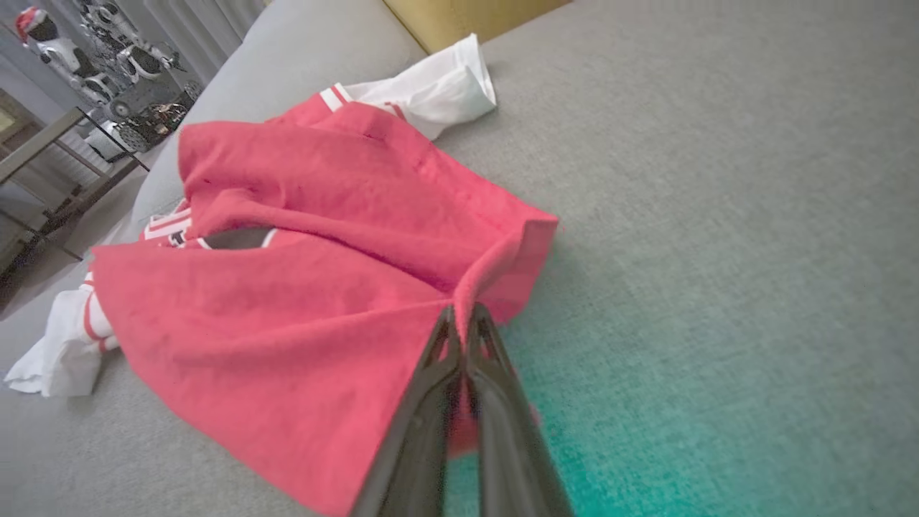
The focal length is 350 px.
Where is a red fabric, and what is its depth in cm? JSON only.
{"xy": [273, 334], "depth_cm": 12.6}
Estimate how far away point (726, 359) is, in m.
0.105
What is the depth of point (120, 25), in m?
2.263
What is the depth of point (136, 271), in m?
0.172
